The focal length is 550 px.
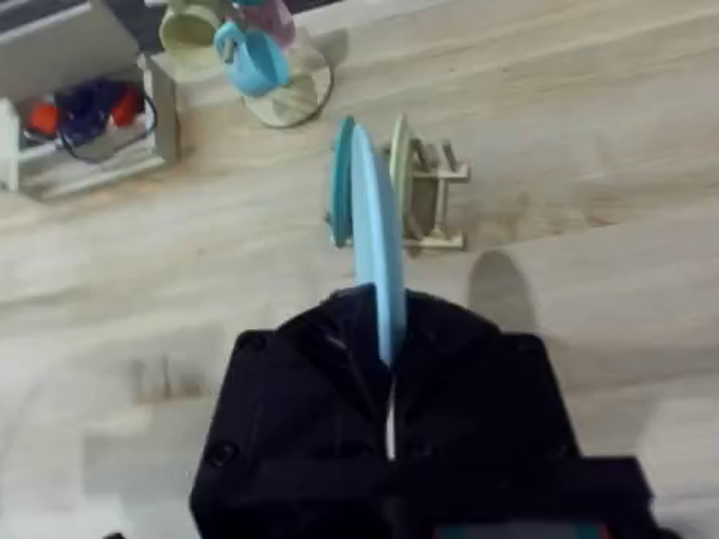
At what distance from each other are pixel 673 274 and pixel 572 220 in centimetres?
9.3

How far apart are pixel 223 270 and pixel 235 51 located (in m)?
0.214

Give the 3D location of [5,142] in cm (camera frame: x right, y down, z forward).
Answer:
(-44.4, -15.9, 70.5)

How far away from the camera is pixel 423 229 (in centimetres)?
51.3

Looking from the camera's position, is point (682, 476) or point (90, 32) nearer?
point (682, 476)

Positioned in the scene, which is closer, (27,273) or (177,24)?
(177,24)

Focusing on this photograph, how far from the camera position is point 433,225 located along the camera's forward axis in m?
0.510

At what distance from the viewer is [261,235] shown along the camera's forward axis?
569 millimetres

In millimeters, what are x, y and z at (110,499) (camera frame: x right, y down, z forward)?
(-242, 223, 546)

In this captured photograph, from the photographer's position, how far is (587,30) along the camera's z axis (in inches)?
20.62

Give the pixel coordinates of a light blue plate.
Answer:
[376,246]

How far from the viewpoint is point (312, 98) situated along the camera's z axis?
1.913 ft

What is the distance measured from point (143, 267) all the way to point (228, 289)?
108 mm

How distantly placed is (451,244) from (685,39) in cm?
29.3

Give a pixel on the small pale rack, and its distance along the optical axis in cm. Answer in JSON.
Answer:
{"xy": [426, 189], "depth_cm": 52.3}

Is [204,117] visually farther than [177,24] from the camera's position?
Yes

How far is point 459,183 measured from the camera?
0.521 meters

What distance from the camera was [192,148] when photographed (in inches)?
24.47

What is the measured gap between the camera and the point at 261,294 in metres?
0.553
